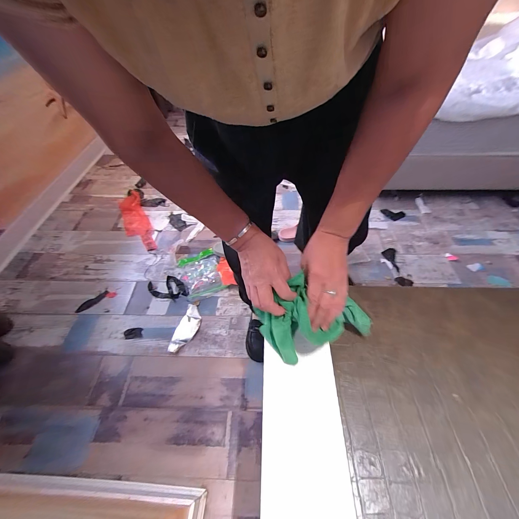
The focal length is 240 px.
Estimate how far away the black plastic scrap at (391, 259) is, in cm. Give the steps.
Edge pixels: (381, 252), (399, 270)
True span ≈ 12.2 cm
Span in pixels = √((399 − 381)² + (270 − 252)²) = 25 px
Depth = focal length × true span ÷ span in pixels = 240 × 12.2 ÷ 25 = 117.1 cm
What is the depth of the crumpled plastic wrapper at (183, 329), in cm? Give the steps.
Edge pixels: (196, 305), (170, 353)
True span ≈ 21.3 cm
Span in pixels = √((196 − 170)² + (353 − 305)²) = 55 px
Depth = focal length × true span ÷ span in pixels = 240 × 21.3 ÷ 55 = 92.9 cm
